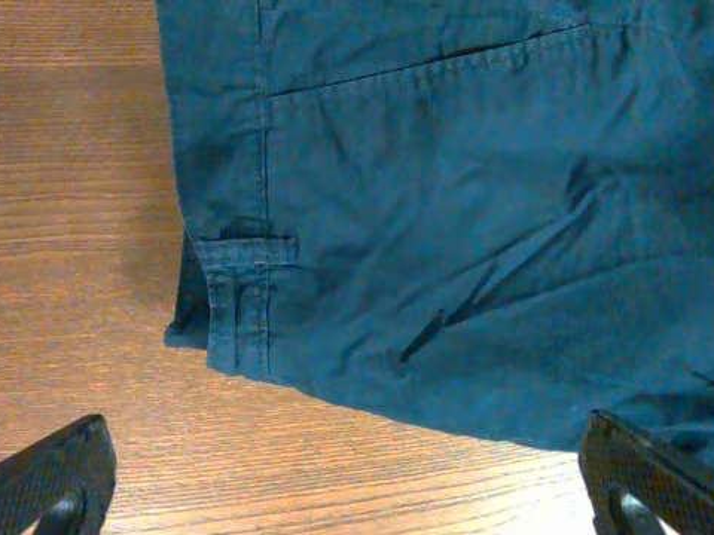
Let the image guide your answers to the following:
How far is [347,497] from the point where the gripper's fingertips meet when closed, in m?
0.189

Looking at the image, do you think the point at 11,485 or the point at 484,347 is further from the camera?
the point at 484,347

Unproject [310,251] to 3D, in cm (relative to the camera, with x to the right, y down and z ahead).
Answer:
(-2.5, -0.8, 25.9)

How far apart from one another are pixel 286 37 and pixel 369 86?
5.3 centimetres

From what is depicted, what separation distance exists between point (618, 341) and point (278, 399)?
0.192 metres

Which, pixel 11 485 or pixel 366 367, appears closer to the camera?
pixel 11 485

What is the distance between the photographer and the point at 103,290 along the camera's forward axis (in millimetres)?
261

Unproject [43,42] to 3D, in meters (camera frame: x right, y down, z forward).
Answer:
(-0.176, -0.126, 0.267)

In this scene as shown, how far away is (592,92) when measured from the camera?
0.933ft

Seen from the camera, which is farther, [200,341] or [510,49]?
[510,49]

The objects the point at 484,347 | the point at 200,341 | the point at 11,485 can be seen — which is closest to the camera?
the point at 11,485

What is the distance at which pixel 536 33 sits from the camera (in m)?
0.283

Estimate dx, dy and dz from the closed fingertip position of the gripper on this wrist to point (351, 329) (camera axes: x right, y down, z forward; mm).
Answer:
(-1, -1, 162)

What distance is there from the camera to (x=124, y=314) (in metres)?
0.261

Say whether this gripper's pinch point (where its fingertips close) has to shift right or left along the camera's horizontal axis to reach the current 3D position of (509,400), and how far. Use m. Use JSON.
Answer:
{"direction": "right", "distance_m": 0.085}

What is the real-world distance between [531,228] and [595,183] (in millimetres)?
49

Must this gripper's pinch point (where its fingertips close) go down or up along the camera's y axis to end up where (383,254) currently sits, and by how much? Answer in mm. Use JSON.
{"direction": "up", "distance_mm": 41}

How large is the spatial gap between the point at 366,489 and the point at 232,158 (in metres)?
0.193

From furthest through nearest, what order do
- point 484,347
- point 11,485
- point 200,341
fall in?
point 484,347, point 200,341, point 11,485

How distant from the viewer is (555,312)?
0.895 ft

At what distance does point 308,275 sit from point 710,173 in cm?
25.0

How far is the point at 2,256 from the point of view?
0.849ft

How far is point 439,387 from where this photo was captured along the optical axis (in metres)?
0.260

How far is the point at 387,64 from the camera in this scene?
0.272 m

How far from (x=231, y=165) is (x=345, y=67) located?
0.084 metres

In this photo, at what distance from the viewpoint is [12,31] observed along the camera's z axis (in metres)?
0.266

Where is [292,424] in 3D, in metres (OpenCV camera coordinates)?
(-0.035, 0.085, 0.262)
